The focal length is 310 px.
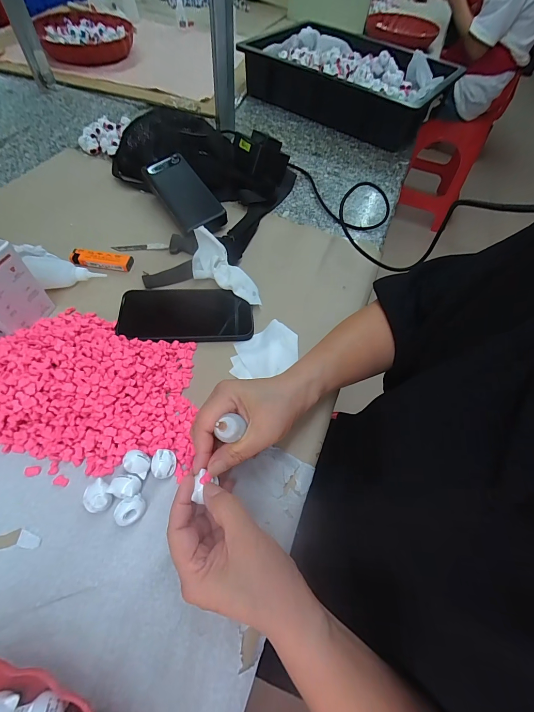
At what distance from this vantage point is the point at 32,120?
652mm

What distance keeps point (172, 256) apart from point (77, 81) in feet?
2.230

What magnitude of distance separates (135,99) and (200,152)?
0.399 m

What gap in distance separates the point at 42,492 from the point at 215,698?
0.708 ft

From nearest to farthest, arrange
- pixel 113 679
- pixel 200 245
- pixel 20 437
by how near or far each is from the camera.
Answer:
pixel 113 679
pixel 20 437
pixel 200 245

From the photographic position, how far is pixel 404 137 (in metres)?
0.684

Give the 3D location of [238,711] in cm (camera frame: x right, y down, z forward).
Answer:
(-2.0, 25.0, 22.0)

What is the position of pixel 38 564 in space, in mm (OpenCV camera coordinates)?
(-188, 172, 257)

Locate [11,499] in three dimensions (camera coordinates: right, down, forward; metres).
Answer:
(-0.231, 0.129, 0.281)

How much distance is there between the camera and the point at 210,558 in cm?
22.0

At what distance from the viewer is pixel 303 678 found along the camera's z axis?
207 mm

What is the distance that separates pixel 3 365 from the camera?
306 mm

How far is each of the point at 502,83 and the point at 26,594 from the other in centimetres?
207.1

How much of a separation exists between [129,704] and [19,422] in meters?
0.240

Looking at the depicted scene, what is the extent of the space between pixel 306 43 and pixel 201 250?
0.796 meters

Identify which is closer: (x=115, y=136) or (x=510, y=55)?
(x=115, y=136)

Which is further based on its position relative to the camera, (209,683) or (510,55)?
(510,55)

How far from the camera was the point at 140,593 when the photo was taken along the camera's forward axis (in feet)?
0.820

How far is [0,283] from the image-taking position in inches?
12.59

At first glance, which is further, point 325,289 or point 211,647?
point 325,289

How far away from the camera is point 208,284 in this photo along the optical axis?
0.419m

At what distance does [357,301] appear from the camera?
0.443 m

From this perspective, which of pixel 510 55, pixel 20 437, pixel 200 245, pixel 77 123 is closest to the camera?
pixel 20 437
